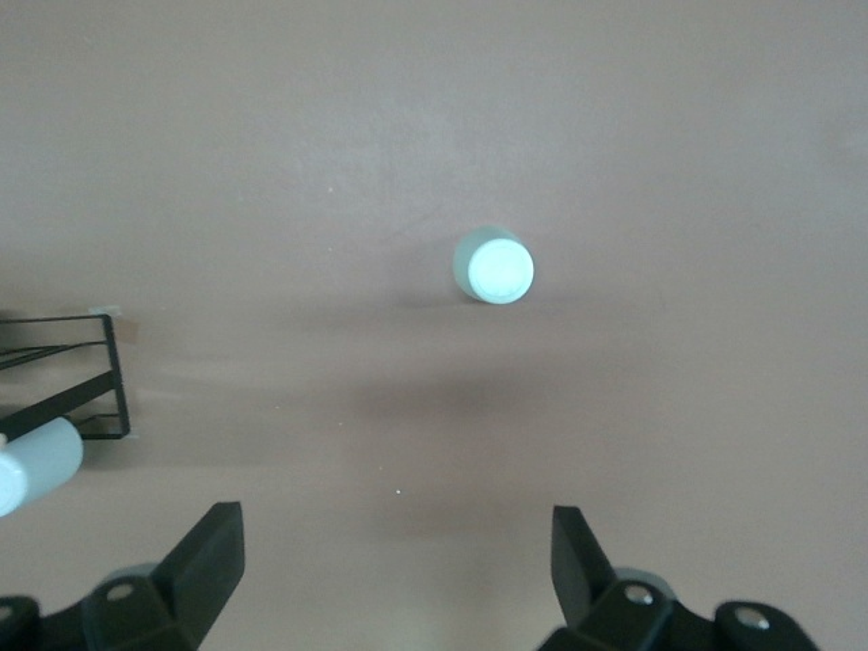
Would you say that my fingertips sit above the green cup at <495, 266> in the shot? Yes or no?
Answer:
No
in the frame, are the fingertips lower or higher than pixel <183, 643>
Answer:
Higher
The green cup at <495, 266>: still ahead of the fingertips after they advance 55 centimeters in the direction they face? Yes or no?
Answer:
No
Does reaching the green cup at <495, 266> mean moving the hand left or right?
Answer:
Right
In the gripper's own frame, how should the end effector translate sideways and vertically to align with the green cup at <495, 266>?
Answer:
Right by 6.3 centimeters and up by 7.8 centimeters
